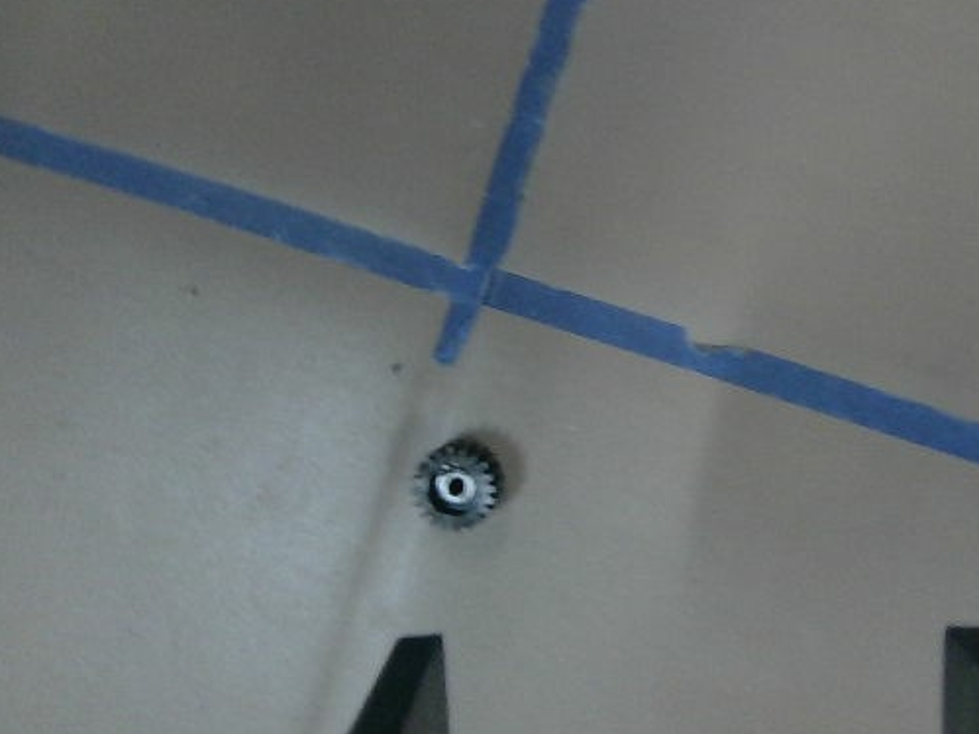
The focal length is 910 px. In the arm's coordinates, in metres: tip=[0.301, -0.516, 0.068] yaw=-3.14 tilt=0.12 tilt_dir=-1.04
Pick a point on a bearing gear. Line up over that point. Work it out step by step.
Bearing gear: at (458, 479)
Going straight down, the gripper lands at: (687, 553)
Offset right in the image ≈ -0.058 m
Offset up in the image ≈ 0.020 m
Image right, in the arm's axes = (cos(yaw), sin(yaw)) = (cos(-3.14), sin(-3.14)) = (-1.000, -0.002)
Image up, in the arm's axes = (-sin(yaw), cos(yaw)) = (0.002, -1.000)
Move = offset right × image right + offset up × image up = -0.058 × (-1.000, -0.002) + 0.020 × (0.002, -1.000) = (0.058, -0.020) m
Target = tip + move = (0.301, -0.516) + (0.058, -0.020) = (0.359, -0.536) m
Length of the move = √(0.058² + (-0.020)²) = 0.061 m
Lined up before moving (within 0.02 m)? 0.061 ≥ 0.02, so no
